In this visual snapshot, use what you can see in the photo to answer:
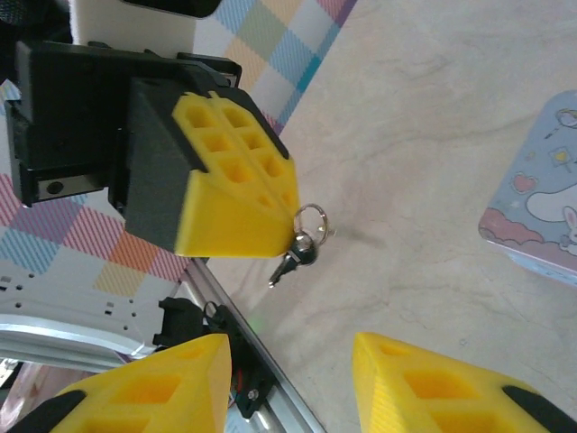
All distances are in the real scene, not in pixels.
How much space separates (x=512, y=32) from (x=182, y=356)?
1.671 ft

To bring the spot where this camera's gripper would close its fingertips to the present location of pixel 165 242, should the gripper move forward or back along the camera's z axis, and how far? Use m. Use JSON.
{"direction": "forward", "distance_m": 0.033}

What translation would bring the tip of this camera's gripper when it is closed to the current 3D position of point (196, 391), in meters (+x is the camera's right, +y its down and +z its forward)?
(-0.018, -0.003, -0.028)

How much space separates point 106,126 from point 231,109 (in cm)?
4.7

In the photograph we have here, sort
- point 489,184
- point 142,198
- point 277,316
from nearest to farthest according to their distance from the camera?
point 142,198
point 489,184
point 277,316

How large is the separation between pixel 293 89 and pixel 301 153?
23.7 centimetres

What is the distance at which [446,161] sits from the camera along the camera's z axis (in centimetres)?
40.8

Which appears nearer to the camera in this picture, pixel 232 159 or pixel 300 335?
pixel 232 159

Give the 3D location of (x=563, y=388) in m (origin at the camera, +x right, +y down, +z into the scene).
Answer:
(0.202, 0.123, 0.255)

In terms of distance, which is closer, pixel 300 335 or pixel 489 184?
pixel 489 184

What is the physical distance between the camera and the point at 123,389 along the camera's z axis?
0.222 feet

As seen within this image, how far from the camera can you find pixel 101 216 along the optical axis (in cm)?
68.6

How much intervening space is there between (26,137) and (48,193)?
1.15 inches

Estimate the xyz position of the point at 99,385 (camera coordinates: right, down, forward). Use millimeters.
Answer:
(-35, 32, 66)

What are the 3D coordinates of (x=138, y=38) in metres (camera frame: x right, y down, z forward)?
(-0.060, -0.074, 0.145)

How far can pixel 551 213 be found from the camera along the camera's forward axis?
0.784 feet

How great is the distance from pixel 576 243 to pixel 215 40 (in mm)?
675

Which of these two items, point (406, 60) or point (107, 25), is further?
point (406, 60)

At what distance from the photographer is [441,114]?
442mm

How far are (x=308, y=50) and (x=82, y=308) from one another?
2.247ft

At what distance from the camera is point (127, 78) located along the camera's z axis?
0.416 ft

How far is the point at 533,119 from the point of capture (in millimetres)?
352

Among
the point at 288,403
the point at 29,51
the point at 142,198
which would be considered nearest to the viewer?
the point at 29,51

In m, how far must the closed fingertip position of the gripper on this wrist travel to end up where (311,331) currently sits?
0.380

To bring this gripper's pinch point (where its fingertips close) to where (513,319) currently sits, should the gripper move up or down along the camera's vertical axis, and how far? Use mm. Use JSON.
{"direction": "down", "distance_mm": 50}

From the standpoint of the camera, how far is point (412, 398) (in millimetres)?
61

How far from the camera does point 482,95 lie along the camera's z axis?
0.408 meters
